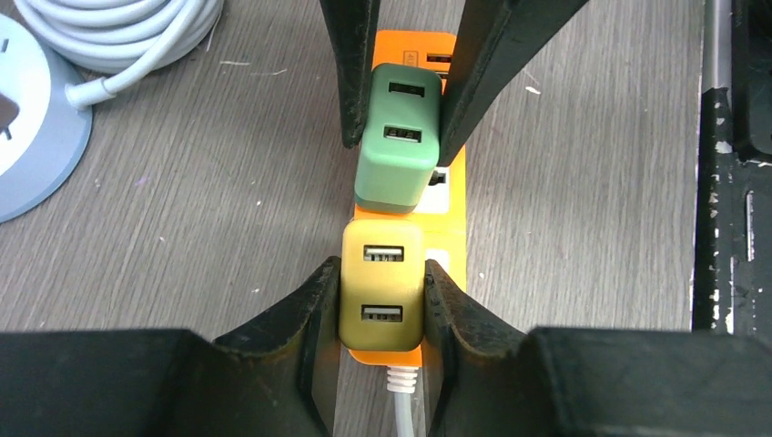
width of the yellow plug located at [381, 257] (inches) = 1
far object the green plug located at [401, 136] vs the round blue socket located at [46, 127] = round blue socket
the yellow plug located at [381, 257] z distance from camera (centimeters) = 12
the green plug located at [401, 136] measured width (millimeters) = 25
